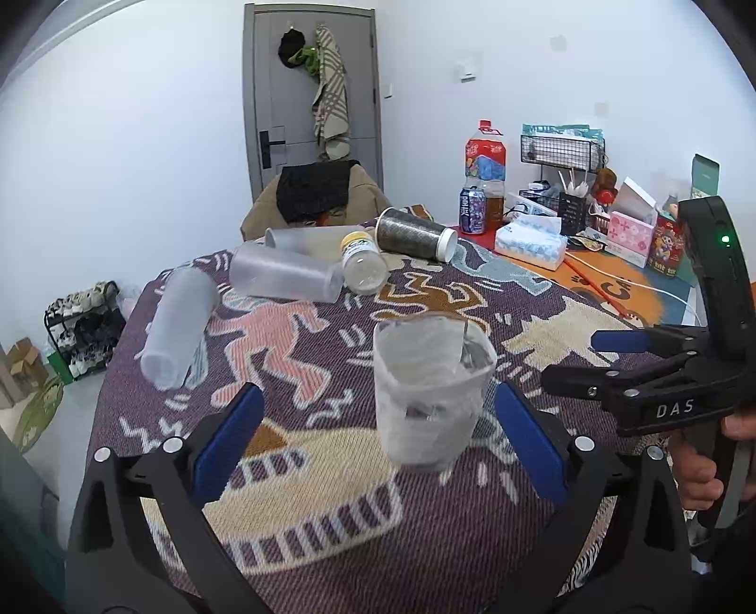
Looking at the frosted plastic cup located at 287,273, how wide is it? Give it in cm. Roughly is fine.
7cm.
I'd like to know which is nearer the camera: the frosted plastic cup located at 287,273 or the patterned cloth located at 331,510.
The patterned cloth.
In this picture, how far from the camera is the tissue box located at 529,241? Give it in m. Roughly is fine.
0.50m.
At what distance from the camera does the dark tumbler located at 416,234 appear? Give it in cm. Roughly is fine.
50cm.
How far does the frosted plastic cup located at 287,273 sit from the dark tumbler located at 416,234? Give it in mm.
234mm.
